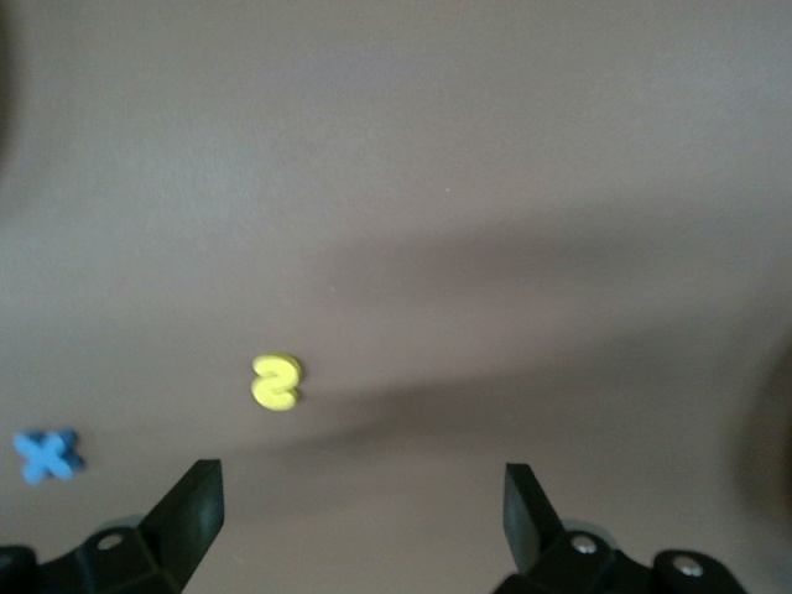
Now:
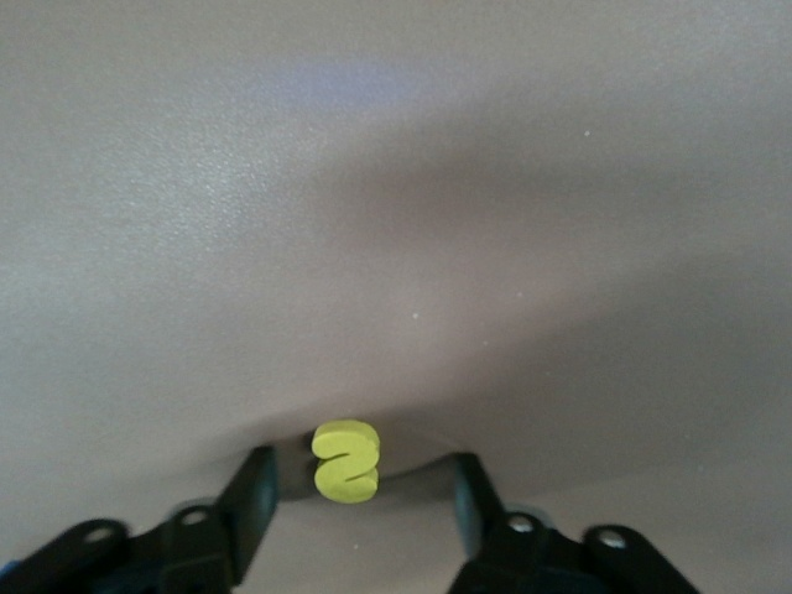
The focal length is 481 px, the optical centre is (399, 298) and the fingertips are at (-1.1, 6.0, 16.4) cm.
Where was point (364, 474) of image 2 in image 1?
[288, 391]
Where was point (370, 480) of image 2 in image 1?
[292, 395]
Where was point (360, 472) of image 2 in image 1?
[286, 389]
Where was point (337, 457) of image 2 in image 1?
[270, 376]
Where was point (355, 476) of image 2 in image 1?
[282, 392]
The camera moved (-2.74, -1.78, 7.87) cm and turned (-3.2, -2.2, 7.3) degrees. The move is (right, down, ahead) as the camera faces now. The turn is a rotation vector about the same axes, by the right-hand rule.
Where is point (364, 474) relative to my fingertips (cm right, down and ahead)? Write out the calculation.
Same point in image 1: (288, 391)
Lens distortion: small
Without the rotation = (288, 391) rotated by (3.2, 2.2, -7.3) degrees = (319, 375)
Disparity in y = 375 − 474 = -99 px
Pixels from centre = 375 − 298 = 77 px
Depth = (focal length × move down − pixels from centre × move ahead) / disparity = (481 × (-1.78) − 77 × 7.87) / (-99) = (-856.18 − 605.99) / (-99) = -1462.17 / (-99) = 14.8 cm
Right of the camera = (x − centre x) × depth / focal length = (364 − 399) × 14.8 / 481 = -1.1 cm
Down from the camera = (y − centre y) × depth / focal length = (474 − 298) × 14.8 / 481 = 5.4 cm
Offset = (right, down, depth) − fingertips = (-1.1, 5.4, 14.8) − (-1.1, 6.0, 16.4) = (0.0, -0.6, -1.6) cm
Between the fingers? yes
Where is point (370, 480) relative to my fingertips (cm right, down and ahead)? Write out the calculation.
Same point in image 1: (292, 395)
Lens distortion: small
Without the rotation = (292, 395) rotated by (3.2, 2.2, -7.3) degrees = (323, 378)
Disparity in y = 378 − 480 = -102 px
Pixels from centre = 378 − 298 = 80 px
Depth = (focal length × move down − pixels from centre × move ahead) / disparity = (481 × (-1.78) − 80 × 7.87) / (-102) = (-856.18 − 629.6) / (-102) = -1485.78 / (-102) = 14.6 cm
Right of the camera = (x − centre x) × depth / focal length = (370 − 399) × 14.6 / 481 = -0.9 cm
Down from the camera = (y − centre y) × depth / focal length = (480 − 298) × 14.6 / 481 = 5.5 cm
Offset = (right, down, depth) − fingertips = (-0.9, 5.5, 14.6) − (-1.1, 6.0, 16.4) = (0.2, -0.5, -1.8) cm
Between the fingers? yes
